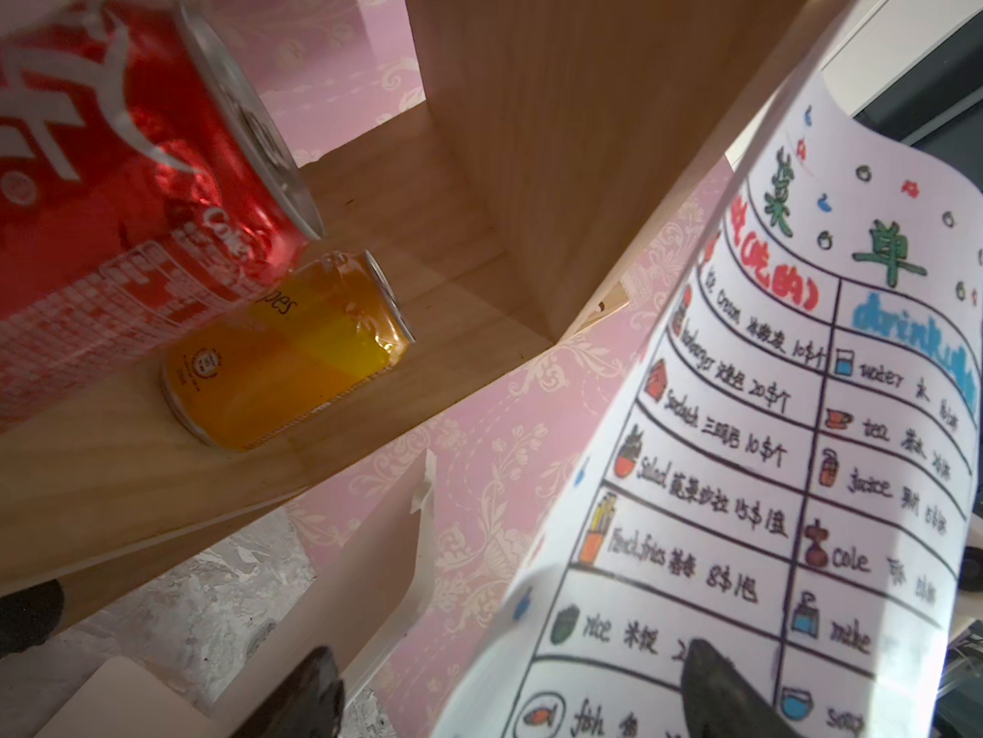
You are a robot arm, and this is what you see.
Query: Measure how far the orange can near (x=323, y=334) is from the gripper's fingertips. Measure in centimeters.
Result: 17.6
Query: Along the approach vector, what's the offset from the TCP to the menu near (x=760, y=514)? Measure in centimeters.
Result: 4.7
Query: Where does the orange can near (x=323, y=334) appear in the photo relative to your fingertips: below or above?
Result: above
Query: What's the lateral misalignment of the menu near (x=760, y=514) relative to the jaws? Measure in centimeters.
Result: 7.5 to the right
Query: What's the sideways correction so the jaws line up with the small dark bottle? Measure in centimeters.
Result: 24.3 to the left
